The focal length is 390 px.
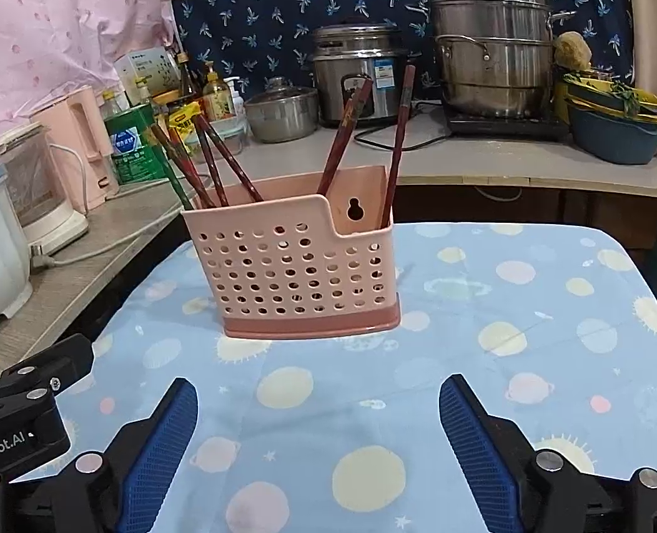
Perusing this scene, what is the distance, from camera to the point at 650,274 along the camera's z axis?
2.301ft

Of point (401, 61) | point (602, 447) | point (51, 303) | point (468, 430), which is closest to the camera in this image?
point (468, 430)

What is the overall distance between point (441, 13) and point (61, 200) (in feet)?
2.738

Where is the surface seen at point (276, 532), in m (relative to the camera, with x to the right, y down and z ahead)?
(-0.035, 0.181, 0.217)

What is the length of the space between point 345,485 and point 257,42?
4.075 feet

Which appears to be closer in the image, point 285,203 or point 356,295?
point 285,203

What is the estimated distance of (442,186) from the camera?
63.3 cm

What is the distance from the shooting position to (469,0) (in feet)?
1.951

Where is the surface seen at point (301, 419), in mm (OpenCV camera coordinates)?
(-21, 124, 297)

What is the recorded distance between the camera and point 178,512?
0.234 m

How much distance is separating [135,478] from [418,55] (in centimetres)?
120.0

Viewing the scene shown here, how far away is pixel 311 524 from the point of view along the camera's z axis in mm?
220

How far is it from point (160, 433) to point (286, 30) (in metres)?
1.240

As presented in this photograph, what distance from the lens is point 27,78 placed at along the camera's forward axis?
58.7cm

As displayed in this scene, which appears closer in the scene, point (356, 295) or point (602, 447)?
point (602, 447)

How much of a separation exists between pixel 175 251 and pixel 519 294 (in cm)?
51.6

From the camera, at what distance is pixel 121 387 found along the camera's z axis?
0.352m

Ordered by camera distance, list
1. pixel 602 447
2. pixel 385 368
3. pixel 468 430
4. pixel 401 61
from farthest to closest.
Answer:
pixel 401 61
pixel 385 368
pixel 602 447
pixel 468 430

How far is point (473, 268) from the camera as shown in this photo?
432mm

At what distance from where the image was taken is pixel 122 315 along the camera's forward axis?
461mm

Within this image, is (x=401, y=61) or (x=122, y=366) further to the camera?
(x=401, y=61)

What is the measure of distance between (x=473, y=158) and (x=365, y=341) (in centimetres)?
46.2

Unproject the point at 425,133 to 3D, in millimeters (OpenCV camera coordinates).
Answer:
(218, -299, 818)
